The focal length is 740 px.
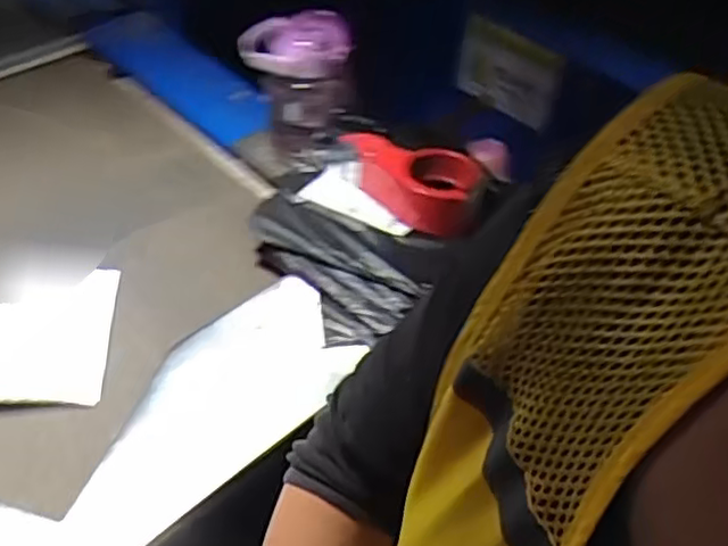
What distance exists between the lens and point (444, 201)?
2.590 feet

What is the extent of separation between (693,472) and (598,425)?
0.035 m

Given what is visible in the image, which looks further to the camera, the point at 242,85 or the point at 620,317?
the point at 242,85

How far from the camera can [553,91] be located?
121.0cm

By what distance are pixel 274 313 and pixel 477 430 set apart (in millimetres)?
468

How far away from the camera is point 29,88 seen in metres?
1.043

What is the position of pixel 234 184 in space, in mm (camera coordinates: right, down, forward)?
(-167, -114, 957)

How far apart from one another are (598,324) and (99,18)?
114.6 cm

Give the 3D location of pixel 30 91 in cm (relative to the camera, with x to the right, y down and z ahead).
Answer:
(-47.1, -25.6, 104.1)

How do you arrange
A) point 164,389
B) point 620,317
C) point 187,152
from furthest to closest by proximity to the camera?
point 187,152 > point 164,389 > point 620,317

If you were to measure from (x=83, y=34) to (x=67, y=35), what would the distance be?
0.026 meters

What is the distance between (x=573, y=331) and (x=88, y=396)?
555 mm

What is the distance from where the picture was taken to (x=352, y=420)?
1.406 feet

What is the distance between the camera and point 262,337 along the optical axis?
2.445 ft

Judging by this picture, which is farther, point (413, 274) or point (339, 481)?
point (413, 274)

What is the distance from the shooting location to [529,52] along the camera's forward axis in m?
1.229

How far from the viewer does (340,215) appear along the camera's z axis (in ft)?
2.658

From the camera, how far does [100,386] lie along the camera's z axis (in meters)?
0.709

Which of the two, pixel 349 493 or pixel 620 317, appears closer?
pixel 620 317

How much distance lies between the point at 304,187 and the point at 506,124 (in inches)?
18.50

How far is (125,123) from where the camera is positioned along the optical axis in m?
1.011

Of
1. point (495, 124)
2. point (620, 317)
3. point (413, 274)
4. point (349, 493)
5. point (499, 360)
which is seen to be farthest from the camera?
point (495, 124)

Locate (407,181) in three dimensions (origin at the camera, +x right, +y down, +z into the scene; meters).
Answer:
(0.047, -0.098, 0.789)
